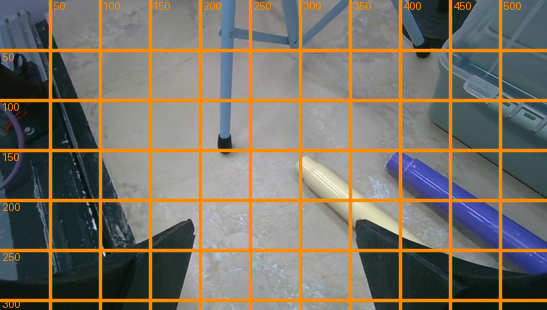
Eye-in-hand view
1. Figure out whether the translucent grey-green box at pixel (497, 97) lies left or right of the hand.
right
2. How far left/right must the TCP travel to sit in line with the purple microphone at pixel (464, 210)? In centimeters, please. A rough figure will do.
right 19 cm
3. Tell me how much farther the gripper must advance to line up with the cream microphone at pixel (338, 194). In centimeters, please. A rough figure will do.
12 cm
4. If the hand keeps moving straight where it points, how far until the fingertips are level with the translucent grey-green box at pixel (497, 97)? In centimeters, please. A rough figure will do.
12 cm
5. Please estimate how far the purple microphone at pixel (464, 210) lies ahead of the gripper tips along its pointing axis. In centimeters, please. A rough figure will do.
8 cm
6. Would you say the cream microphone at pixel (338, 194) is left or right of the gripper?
right
